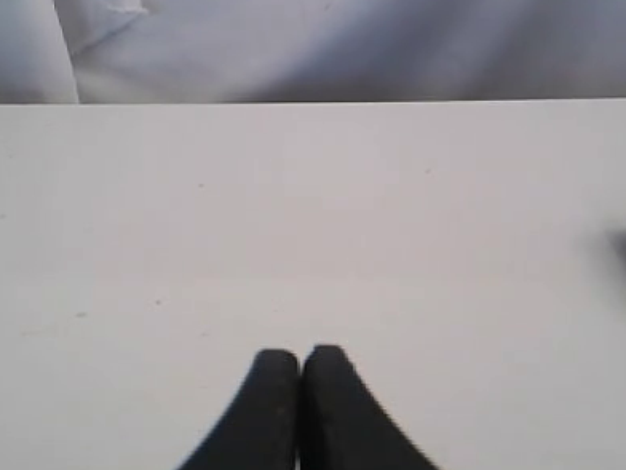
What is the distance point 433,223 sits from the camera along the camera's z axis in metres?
0.507

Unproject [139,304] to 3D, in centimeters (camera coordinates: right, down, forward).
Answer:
(-9.7, 3.9, 43.9)

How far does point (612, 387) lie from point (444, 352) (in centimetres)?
7.9

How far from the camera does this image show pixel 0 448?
0.351m

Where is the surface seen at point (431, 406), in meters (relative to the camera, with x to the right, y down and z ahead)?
(0.055, 0.080, 0.370)

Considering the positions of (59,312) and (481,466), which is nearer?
(481,466)

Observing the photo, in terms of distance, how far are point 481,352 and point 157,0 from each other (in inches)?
24.17

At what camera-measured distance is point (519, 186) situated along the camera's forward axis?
0.546 meters

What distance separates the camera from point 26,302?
1.449 ft

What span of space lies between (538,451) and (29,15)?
0.682 metres

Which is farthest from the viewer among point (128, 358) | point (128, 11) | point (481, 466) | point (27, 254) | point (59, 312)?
point (128, 11)

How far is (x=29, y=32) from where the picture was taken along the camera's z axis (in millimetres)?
815

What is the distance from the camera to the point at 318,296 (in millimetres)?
442

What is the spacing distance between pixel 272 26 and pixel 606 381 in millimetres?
598

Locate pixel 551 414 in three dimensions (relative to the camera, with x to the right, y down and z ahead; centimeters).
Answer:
(10.9, 8.2, 36.5)

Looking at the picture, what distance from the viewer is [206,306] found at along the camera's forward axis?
1.431ft

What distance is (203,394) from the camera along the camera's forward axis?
37.8cm

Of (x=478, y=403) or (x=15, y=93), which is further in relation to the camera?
(x=15, y=93)

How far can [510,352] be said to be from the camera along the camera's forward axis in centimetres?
40.1

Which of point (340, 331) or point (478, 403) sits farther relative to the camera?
point (340, 331)

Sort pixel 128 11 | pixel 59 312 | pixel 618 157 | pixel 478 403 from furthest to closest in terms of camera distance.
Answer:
pixel 128 11 → pixel 618 157 → pixel 59 312 → pixel 478 403

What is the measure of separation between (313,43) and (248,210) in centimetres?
40.5

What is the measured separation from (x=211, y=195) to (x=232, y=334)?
0.152 m
